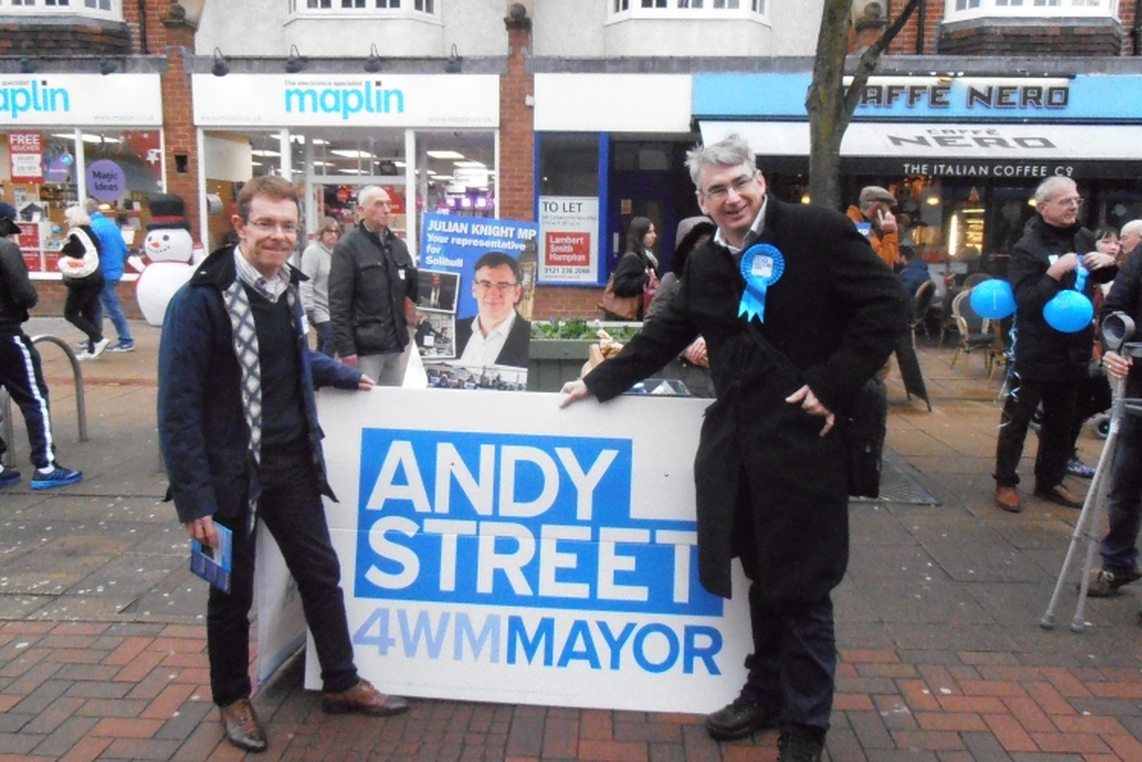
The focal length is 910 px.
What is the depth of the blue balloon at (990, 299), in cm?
575.4
